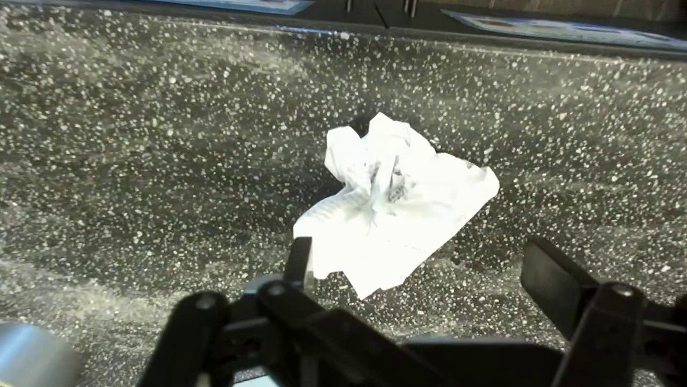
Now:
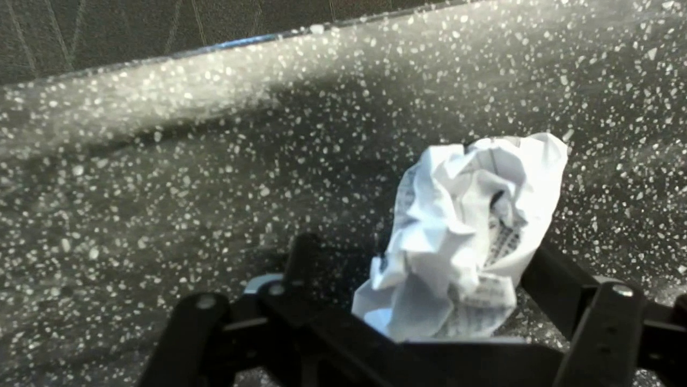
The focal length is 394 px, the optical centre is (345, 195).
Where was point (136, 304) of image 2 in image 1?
[188, 169]
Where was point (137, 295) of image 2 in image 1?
[189, 164]
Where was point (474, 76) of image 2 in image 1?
[438, 96]
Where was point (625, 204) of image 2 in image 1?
[511, 204]
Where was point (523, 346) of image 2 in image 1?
on the gripper
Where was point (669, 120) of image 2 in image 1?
[558, 161]
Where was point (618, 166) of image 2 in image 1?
[515, 180]
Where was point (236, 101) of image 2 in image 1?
[280, 67]
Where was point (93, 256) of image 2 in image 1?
[169, 134]
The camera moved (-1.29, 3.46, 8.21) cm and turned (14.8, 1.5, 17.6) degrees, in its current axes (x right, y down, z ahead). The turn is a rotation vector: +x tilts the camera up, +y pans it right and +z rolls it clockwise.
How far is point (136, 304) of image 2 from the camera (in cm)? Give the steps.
Match in image 1: (188, 169)
Lens distortion: small
With the camera's turn undone = (188, 169) rotated by (-14.8, -1.5, -17.6) degrees = (186, 324)
Parallax in x = 186 − 136 = 50 px
Pixels from centre = 186 − 345 = -159 px
Depth = (focal length × move right − pixels from centre × move ahead) ÷ parallax = (394 × (-1.29) − (-159) × 8.21) ÷ 50 = (-508.26 − (-1305.39)) ÷ 50 = 797.13 ÷ 50 = 15.9 cm
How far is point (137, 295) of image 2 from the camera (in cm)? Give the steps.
Match in image 1: (189, 164)
Lens distortion: small
With the camera's turn undone = (189, 164) rotated by (-14.8, -1.5, -17.6) degrees = (186, 318)
Parallax in x = 186 − 137 = 49 px
Pixels from centre = 186 − 345 = -159 px
Depth = (focal length × move right − pixels from centre × move ahead) ÷ parallax = (394 × (-1.29) − (-159) × 8.21) ÷ 49 = (-508.26 − (-1305.39)) ÷ 49 = 797.13 ÷ 49 = 16.3 cm
